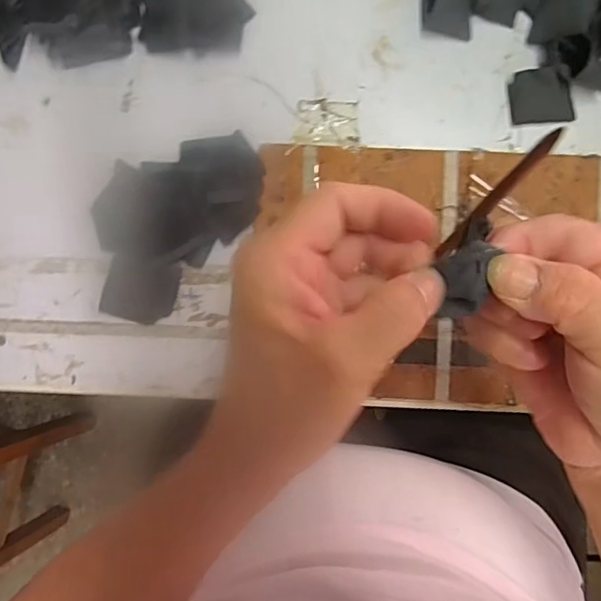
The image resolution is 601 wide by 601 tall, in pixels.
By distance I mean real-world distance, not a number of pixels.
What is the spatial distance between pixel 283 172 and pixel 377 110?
0.085 meters

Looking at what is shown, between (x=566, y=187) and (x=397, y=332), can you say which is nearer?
(x=397, y=332)

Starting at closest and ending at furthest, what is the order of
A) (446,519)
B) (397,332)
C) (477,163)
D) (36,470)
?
(397,332), (446,519), (477,163), (36,470)

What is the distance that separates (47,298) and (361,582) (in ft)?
0.961

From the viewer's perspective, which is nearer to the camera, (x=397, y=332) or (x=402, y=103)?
(x=397, y=332)

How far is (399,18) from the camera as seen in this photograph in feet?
1.300

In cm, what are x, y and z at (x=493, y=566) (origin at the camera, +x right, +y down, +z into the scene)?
(11.3, 15.6, 30.6)

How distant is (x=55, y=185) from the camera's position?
39.7 centimetres

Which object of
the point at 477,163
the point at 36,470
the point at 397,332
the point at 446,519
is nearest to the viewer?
the point at 397,332

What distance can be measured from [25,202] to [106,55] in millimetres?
127

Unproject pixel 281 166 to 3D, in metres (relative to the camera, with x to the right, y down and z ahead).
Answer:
(-0.014, -0.097, 0.379)

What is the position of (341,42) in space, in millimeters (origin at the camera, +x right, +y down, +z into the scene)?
(31, -195, 396)

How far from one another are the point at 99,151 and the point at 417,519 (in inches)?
13.46

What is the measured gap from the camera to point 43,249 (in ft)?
1.302

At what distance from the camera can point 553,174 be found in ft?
1.211

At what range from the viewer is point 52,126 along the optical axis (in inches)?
15.91

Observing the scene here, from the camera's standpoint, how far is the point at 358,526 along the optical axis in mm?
321

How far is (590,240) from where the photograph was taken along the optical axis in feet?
0.611

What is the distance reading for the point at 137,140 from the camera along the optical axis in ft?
1.283

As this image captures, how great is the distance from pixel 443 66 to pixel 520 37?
61mm

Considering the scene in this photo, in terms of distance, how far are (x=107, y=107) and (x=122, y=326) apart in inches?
6.54

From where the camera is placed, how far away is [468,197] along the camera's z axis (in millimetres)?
370

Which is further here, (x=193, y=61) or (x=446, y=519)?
(x=193, y=61)
